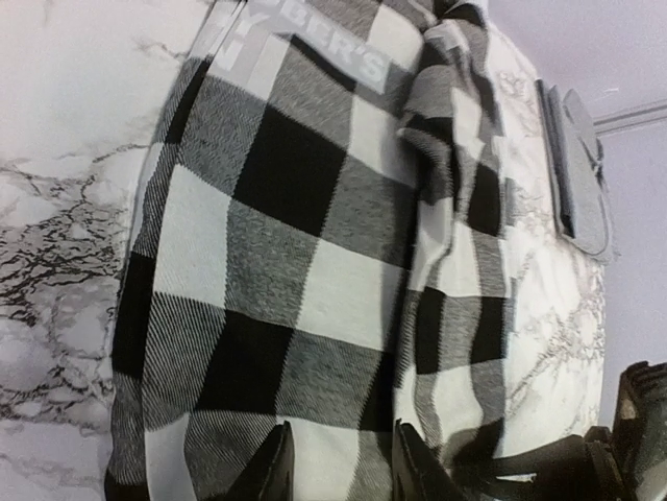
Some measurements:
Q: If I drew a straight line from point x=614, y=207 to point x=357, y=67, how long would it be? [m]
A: approximately 0.657 metres
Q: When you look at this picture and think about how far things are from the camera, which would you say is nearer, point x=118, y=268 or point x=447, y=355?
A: point x=118, y=268
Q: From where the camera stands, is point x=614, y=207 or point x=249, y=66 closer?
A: point x=249, y=66
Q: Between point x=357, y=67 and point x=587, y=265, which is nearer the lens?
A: point x=357, y=67
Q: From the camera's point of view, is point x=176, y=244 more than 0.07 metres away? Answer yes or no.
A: yes
